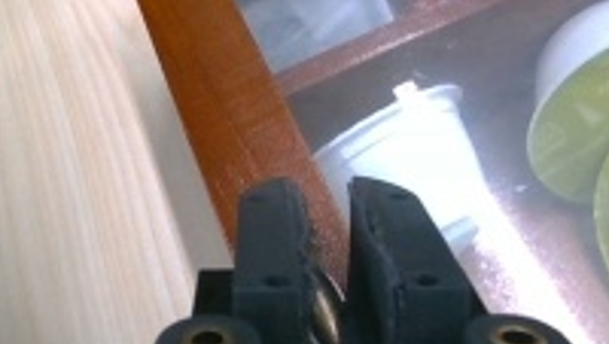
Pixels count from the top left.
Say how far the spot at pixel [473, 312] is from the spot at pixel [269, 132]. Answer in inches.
2.9
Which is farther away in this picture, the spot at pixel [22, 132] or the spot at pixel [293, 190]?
spot at pixel [22, 132]
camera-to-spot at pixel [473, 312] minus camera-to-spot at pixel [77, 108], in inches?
-6.1
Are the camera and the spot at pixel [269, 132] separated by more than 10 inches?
No
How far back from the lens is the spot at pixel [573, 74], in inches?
5.9
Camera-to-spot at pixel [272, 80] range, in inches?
5.9
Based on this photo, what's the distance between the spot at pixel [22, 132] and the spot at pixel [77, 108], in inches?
0.9
